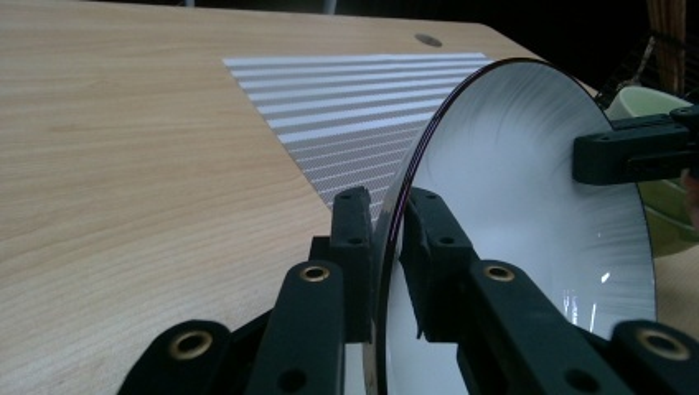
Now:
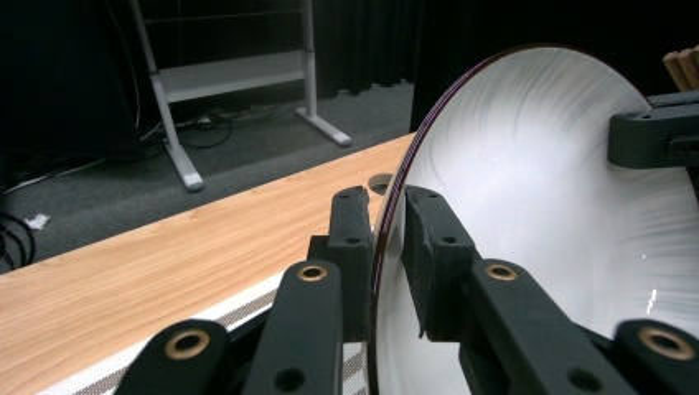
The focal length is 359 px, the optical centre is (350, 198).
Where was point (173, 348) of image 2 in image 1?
on the gripper
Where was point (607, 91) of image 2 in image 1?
moved
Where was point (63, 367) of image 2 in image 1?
[234, 54]
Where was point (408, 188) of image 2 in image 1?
on the gripper
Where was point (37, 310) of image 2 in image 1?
[203, 28]
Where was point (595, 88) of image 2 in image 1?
moved
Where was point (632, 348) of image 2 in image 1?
on the gripper
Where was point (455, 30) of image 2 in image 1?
out of view
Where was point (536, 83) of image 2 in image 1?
moved
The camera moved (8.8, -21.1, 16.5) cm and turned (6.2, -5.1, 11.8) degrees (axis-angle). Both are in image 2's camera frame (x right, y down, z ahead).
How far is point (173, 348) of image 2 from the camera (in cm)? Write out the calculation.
In image 1: it moves with the camera, so can't triangulate
Estimated depth ≈ 5.5 cm
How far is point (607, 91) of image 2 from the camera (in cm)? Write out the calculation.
In image 1: it moved, so can't triangulate
Estimated depth ≈ 14.2 cm
